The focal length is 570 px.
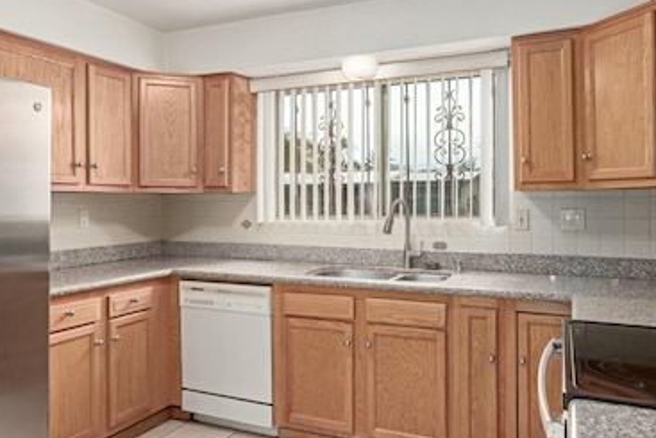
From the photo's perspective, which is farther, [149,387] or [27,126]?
[149,387]

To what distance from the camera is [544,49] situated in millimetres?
2682

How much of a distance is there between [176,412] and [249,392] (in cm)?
56

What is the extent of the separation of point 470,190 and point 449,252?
1.22 feet

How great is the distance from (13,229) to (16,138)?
343 mm

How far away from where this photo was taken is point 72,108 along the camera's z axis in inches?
116

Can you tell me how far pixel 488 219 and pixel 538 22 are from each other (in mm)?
1053

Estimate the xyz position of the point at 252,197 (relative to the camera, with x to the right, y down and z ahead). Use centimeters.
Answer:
(-51, -15, 377)

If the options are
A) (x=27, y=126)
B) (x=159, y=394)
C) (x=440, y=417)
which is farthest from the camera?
(x=159, y=394)

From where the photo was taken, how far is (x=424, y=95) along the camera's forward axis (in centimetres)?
329

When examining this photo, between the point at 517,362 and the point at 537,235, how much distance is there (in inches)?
31.3

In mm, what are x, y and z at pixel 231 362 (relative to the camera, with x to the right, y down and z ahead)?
(-536, 781, 3156)

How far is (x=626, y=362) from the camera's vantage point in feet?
4.73

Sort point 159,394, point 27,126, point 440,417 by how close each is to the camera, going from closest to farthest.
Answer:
1. point 27,126
2. point 440,417
3. point 159,394

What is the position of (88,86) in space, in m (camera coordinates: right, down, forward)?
(-1.33, -0.74, 3.05)

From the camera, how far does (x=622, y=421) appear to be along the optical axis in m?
1.05

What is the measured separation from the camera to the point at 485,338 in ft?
8.57

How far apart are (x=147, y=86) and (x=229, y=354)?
168cm

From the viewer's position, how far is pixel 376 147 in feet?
11.3

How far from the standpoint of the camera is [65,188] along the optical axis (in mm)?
2897

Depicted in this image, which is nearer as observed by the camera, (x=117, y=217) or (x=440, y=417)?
(x=440, y=417)

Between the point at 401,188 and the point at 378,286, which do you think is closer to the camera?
the point at 378,286

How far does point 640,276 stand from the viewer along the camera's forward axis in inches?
111
